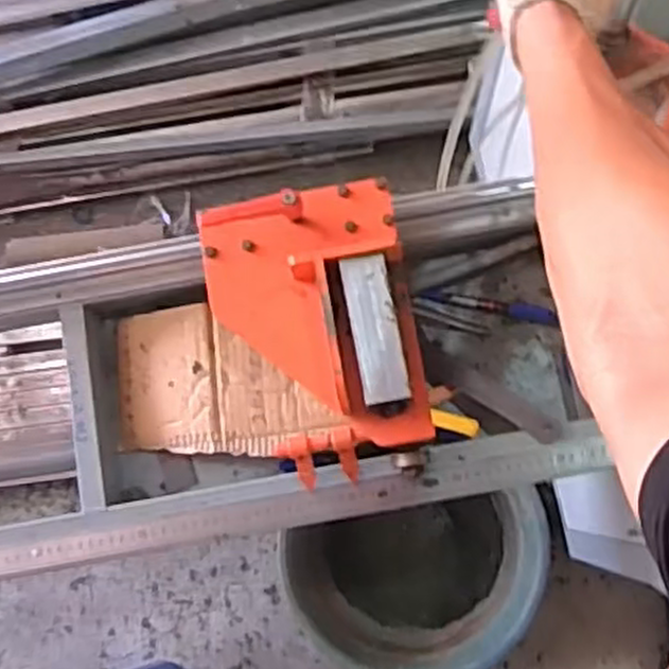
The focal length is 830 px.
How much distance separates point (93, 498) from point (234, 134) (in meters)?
0.860

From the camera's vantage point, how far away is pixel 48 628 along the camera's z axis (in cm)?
137.6

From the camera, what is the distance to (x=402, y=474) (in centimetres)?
76.9

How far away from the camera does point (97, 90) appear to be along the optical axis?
144.1 cm

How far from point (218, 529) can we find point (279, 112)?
0.891 meters

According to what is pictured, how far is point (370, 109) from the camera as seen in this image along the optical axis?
1.451 metres

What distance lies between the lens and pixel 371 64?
142.5cm

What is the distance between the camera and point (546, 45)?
1.536ft

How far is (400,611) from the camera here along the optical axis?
133.9 centimetres

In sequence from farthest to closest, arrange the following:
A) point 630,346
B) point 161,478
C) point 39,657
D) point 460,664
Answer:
point 39,657 → point 460,664 → point 161,478 → point 630,346

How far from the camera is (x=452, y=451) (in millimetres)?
778

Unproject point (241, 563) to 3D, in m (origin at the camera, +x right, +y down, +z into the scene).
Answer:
(-0.153, 0.381, 1.378)

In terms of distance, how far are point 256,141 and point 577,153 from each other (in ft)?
3.760

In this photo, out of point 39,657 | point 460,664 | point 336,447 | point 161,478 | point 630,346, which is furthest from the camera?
point 39,657

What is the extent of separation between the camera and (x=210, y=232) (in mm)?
763

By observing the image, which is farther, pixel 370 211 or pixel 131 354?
pixel 131 354

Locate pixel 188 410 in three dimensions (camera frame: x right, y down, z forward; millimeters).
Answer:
(-142, 75, 817)

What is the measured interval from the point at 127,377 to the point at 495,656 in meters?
0.698

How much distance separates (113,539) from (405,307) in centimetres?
34.9

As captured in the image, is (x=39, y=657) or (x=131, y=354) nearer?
(x=131, y=354)

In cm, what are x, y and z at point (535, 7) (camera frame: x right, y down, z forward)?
(11.9, -19.1, 48.4)

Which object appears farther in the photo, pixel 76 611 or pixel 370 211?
pixel 76 611

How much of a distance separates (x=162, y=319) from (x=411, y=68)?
0.783 meters
